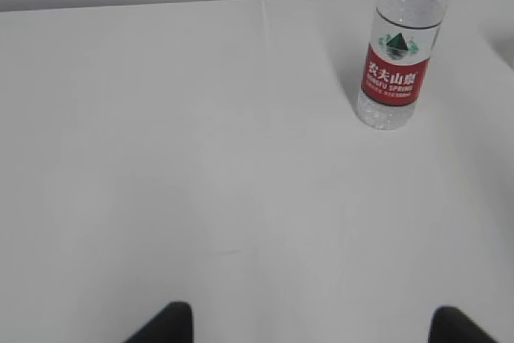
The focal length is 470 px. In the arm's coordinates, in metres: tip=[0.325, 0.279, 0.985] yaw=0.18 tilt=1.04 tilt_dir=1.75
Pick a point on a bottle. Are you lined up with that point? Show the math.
Bottle: pixel (397, 59)
Going straight down, the gripper lands: below the image
Error right in the image: about 0.075 m
Error up in the image: about 0.302 m
Image right, in the arm's axes = (cos(yaw), sin(yaw)) = (cos(0.18), sin(0.18)) = (0.984, 0.179)
Image up, in the arm's axes = (-sin(yaw), cos(yaw)) = (-0.179, 0.984)
Move = error right * image right + error up * image up = 0.075 * (0.984, 0.179) + 0.302 * (-0.179, 0.984) = (0.020, 0.311) m
Goal = tip + move = (0.325, 0.279) + (0.020, 0.311) = (0.345, 0.590) m
Length of the move = sqrt(0.020^2 + 0.311^2) = 0.312 m
Lined up (within 0.02 m)? 0.312 >= 0.02, so no
